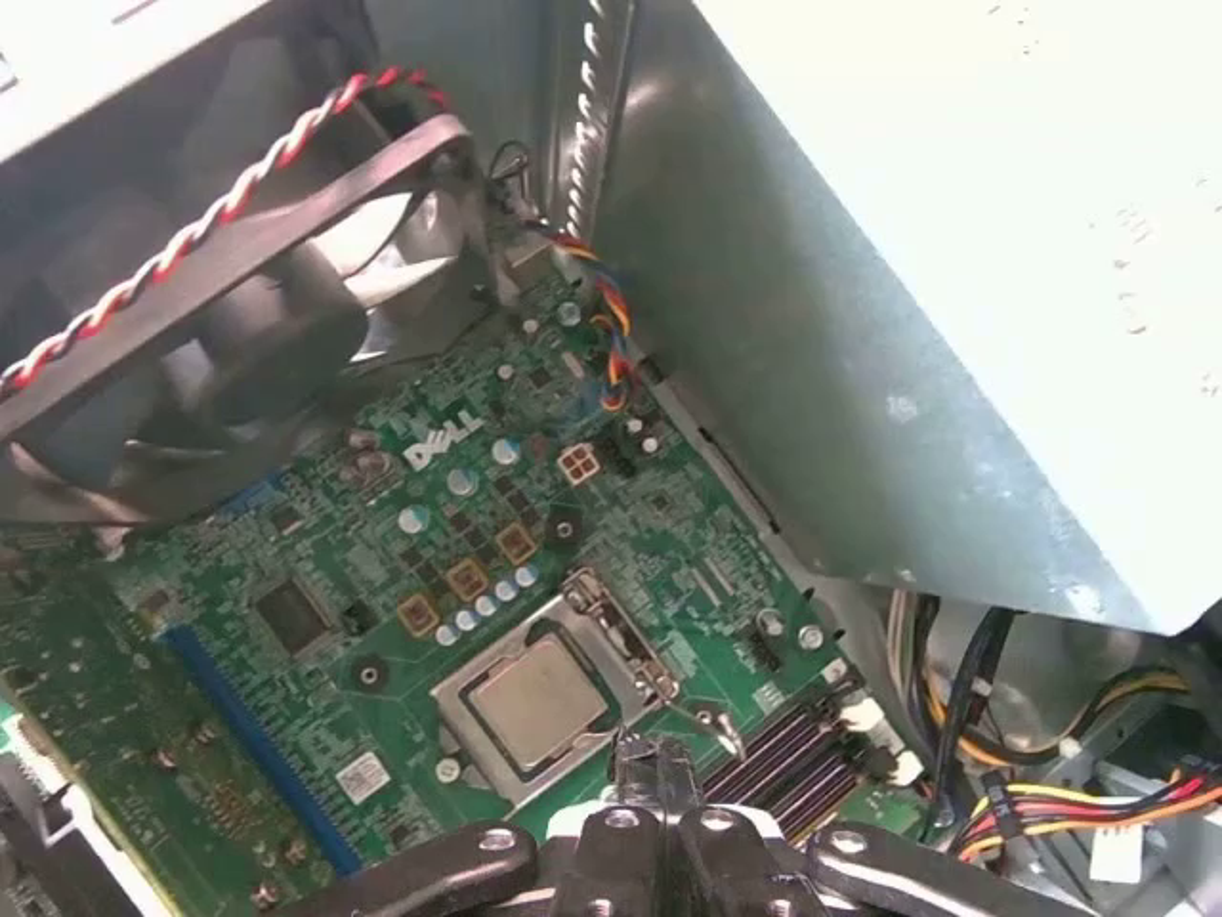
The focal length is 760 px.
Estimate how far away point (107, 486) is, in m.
0.147
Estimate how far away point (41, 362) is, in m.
0.091
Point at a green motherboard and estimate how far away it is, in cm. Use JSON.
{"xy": [231, 677], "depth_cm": 23.1}
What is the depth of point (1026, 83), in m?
0.113
